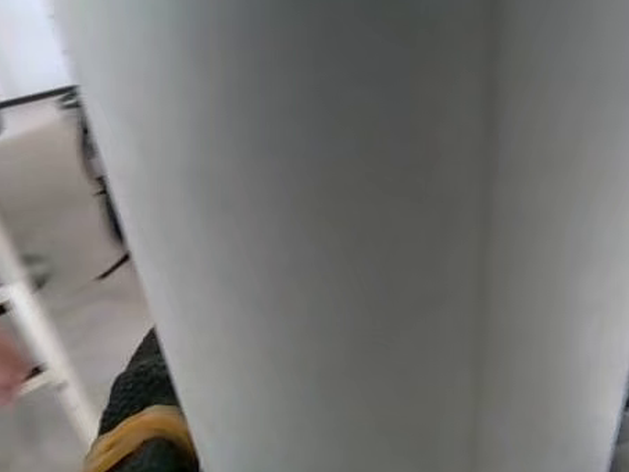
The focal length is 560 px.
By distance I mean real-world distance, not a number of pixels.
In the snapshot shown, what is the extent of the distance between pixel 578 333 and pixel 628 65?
3.0cm

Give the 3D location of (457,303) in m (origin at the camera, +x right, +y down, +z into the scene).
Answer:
(0.016, 0.008, 0.065)

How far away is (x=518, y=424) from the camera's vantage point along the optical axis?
0.220 ft

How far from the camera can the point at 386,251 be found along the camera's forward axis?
0.062 metres

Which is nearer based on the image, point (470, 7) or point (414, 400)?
point (470, 7)

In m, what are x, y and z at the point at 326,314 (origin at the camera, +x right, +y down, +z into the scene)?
(0.001, 0.009, 0.065)

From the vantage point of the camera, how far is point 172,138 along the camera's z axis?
5.9cm

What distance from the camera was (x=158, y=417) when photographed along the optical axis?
0.243 feet

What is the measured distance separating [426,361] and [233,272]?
25mm

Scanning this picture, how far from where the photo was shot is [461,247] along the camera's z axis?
61 mm

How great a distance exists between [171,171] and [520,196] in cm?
3.7

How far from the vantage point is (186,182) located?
0.206 ft

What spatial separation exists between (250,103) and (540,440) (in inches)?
2.05

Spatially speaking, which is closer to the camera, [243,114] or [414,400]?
[243,114]

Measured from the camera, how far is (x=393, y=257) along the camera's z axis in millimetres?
62

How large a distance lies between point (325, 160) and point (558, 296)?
0.032m

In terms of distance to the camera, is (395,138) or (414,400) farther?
(414,400)

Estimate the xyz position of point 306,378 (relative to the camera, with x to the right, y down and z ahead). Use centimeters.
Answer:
(-0.1, 1.7, 7.0)

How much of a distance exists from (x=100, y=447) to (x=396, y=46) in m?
0.061

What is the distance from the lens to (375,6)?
0.046 m

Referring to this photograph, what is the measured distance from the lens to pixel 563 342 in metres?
0.065
